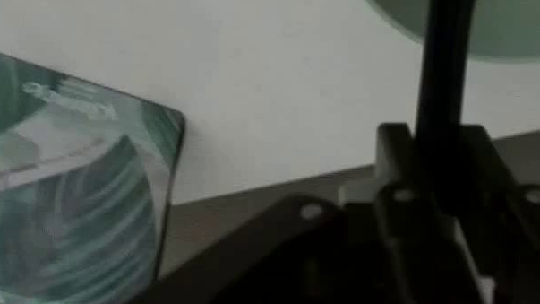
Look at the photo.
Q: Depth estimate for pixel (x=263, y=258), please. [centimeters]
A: ~10.8cm.
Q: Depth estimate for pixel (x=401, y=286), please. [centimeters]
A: ~9.4cm.
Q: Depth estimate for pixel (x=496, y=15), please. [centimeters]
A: ~25.5cm.
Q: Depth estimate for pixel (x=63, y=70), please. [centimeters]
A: ~35.1cm.
